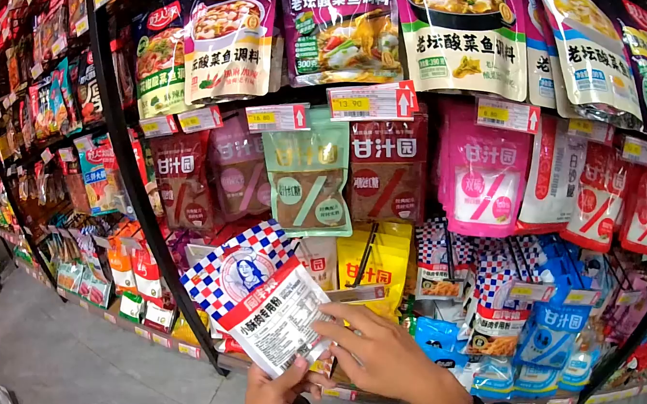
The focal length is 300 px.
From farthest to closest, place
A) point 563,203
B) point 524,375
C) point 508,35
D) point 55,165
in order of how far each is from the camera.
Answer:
point 55,165 > point 524,375 > point 563,203 > point 508,35

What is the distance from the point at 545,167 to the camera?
1.300ft

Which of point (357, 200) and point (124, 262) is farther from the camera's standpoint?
point (124, 262)

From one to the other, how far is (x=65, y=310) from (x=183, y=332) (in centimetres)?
89.7

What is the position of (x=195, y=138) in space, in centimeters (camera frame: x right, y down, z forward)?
(-25.1, -13.1, 54.0)

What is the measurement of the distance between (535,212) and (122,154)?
0.78 metres

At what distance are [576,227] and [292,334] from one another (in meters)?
0.56

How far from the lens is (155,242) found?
0.58m

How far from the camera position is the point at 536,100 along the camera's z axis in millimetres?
320

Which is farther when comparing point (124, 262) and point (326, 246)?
point (124, 262)

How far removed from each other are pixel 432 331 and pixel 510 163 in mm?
485

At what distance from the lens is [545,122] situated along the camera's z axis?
0.38m

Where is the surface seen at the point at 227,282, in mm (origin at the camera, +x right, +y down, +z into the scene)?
(-109, 89, 313)

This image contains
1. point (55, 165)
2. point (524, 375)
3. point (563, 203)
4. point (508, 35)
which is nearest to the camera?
point (508, 35)

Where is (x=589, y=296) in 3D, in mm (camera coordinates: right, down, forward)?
(546, 168, 396)

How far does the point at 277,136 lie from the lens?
527 millimetres

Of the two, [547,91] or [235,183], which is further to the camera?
[235,183]

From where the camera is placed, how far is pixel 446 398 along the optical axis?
248mm

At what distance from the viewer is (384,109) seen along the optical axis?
335 millimetres

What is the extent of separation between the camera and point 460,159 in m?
0.45

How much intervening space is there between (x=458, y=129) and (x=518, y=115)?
12.2 cm

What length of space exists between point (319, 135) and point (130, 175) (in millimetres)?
392

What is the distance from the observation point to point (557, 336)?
17.80 inches
